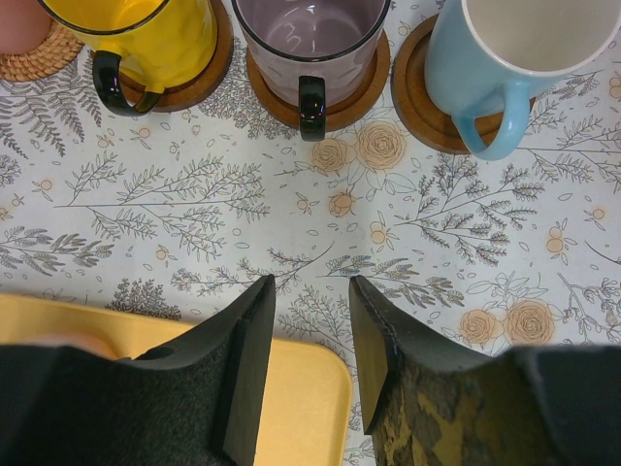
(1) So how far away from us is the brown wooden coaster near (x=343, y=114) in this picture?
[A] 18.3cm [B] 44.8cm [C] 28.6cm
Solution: [C] 28.6cm
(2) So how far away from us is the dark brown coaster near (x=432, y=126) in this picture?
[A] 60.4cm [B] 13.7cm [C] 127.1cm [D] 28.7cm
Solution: [D] 28.7cm
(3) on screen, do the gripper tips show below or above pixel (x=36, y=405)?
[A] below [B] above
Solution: [B] above
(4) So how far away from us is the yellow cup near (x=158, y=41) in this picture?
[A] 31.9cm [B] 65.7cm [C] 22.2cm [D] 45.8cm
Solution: [C] 22.2cm
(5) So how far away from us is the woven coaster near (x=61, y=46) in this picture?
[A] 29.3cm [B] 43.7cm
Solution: [A] 29.3cm
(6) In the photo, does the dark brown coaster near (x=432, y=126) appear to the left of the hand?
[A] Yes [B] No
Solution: [B] No
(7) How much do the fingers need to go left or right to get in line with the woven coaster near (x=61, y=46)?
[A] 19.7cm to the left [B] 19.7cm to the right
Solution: [A] 19.7cm to the left
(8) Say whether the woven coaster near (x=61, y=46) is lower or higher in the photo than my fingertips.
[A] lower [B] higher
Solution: [B] higher
